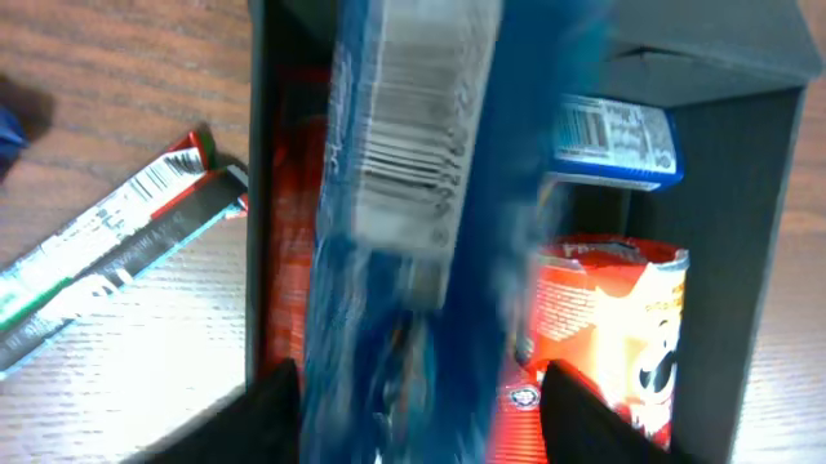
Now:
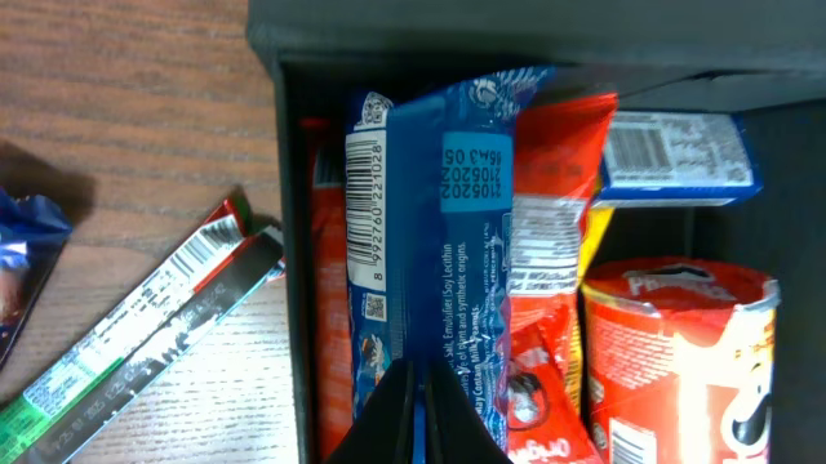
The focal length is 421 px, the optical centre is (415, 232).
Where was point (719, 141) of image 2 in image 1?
[652, 131]
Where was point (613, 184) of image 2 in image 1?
[556, 156]
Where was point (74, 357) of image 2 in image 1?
[16, 271]
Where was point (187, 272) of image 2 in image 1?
[146, 197]
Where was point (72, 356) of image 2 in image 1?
[14, 270]
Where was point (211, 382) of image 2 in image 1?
[158, 317]
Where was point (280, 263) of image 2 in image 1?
[240, 200]
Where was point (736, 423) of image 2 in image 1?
[643, 372]
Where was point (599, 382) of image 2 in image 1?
[530, 338]
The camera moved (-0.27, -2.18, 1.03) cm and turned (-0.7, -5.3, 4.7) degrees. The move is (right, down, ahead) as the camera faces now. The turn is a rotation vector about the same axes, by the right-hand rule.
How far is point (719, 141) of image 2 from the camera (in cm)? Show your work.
Same point in image 1: (652, 131)
Lens distortion: small
Without the rotation = (652, 131) rotated by (0.7, 5.3, -4.7) degrees = (697, 97)
Disparity in y = 97 − 141 = -44 px
Pixels from centre = 97 − 232 = -135 px
Depth = (focal length × move down − pixels from centre × move ahead) / disparity = (421 × (-2.18) − (-135) × 1.03) / (-44) = (-917.78 − (-139.05)) / (-44) = -778.73 / (-44) = 17.7 cm
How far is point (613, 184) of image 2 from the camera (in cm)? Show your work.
Same point in image 1: (556, 156)
Lens distortion: small
Without the rotation = (556, 156) rotated by (0.7, 5.3, -4.7) degrees = (594, 134)
Disparity in y = 134 − 184 = -50 px
Pixels from centre = 134 − 232 = -98 px
Depth = (focal length × move down − pixels from centre × move ahead) / disparity = (421 × (-2.18) − (-98) × 1.03) / (-50) = (-917.78 − (-100.94)) / (-50) = -816.84 / (-50) = 16.3 cm
